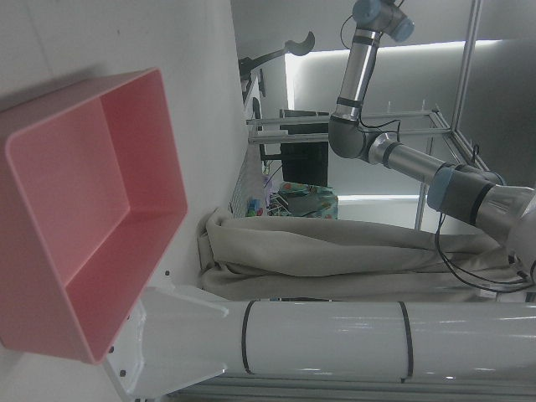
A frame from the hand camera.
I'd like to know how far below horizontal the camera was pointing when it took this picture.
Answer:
7°
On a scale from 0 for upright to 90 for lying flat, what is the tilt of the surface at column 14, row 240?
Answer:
3°
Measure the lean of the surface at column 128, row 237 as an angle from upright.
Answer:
2°
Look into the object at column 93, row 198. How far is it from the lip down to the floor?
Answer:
9.7 centimeters
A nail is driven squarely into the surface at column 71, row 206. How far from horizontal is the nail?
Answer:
90°
